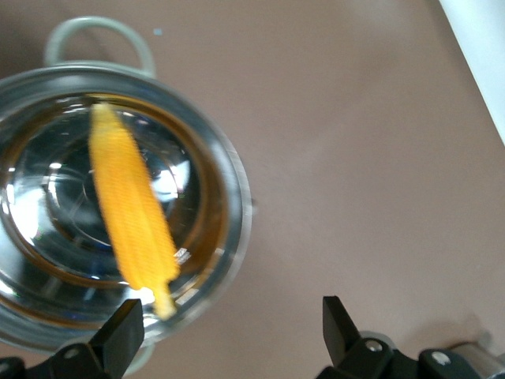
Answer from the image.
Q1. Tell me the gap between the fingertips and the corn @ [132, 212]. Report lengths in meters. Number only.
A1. 0.139

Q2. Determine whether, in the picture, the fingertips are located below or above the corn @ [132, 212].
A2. below

